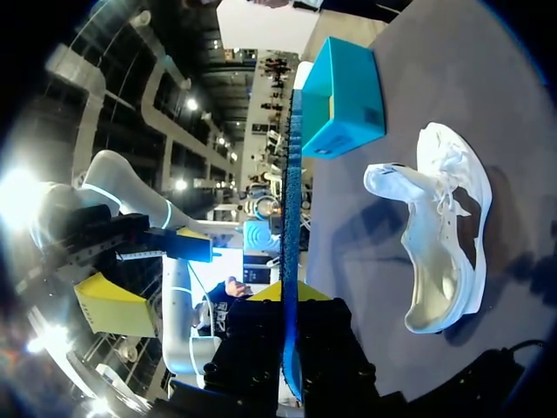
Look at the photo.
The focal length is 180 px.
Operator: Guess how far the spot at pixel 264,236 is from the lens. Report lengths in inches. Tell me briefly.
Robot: Measured from the camera, the spot at pixel 264,236 is 130.0in away.
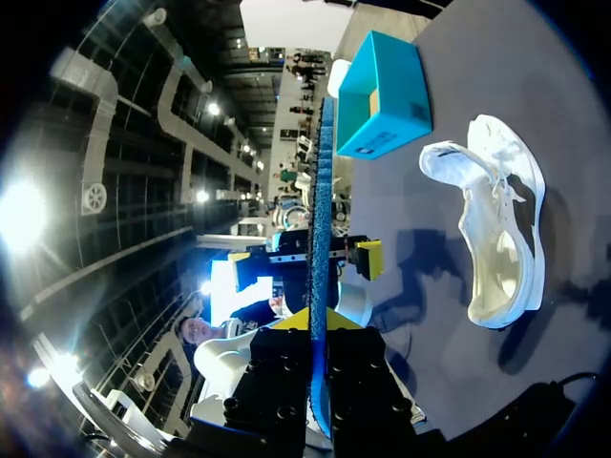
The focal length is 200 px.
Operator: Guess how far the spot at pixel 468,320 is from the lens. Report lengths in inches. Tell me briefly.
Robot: Measured from the camera, the spot at pixel 468,320 is 10.1in away.
